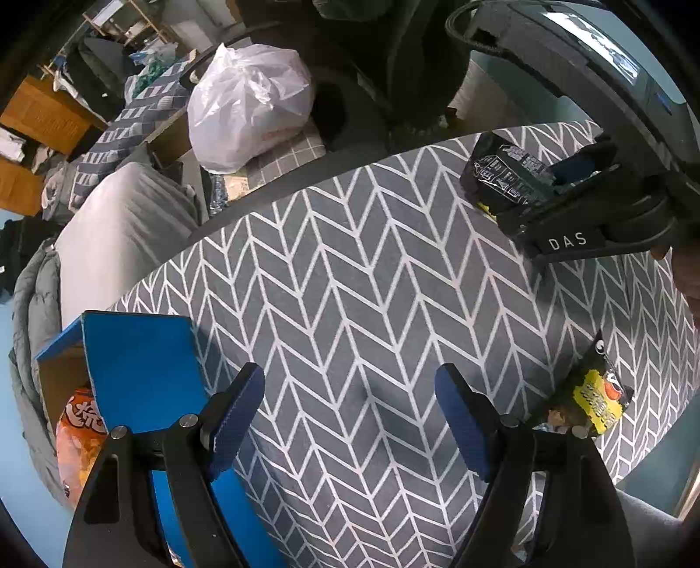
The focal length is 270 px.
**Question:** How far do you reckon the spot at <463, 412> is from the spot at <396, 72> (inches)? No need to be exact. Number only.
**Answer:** 12

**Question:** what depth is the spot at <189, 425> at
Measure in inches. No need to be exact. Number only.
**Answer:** 3

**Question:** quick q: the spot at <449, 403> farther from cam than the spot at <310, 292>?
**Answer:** no

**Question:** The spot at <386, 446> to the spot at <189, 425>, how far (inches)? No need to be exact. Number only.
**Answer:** 6

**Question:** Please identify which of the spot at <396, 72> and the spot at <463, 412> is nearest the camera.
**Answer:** spot at <463, 412>

